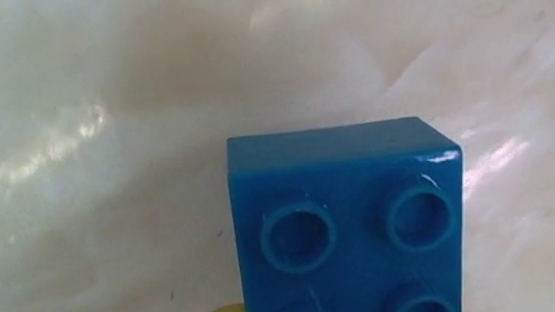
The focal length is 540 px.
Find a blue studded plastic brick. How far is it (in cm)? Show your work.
Pixel: (348, 213)
Opposite edges: (244, 292), (460, 292)
Size in the image = 460 − 244 = 216 px
Real size ≈ 3.2 cm
Distance = focal length × real size / size in the image = 540 × 3.2 / 216 = 8.0 cm
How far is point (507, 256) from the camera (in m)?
0.14
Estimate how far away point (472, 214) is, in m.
0.14
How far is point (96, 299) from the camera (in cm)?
10.9
